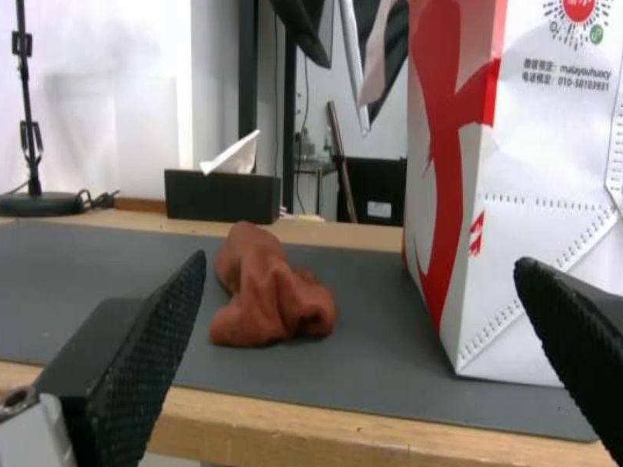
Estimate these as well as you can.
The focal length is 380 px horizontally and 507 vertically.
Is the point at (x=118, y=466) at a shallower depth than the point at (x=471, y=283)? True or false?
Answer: True
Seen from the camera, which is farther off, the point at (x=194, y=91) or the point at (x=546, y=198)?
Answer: The point at (x=194, y=91)
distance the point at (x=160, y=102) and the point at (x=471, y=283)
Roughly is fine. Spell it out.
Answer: Eight hundred forty-six millimetres
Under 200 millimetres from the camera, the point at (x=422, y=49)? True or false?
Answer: False
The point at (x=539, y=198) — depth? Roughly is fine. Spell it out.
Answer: Two hundred forty-seven millimetres
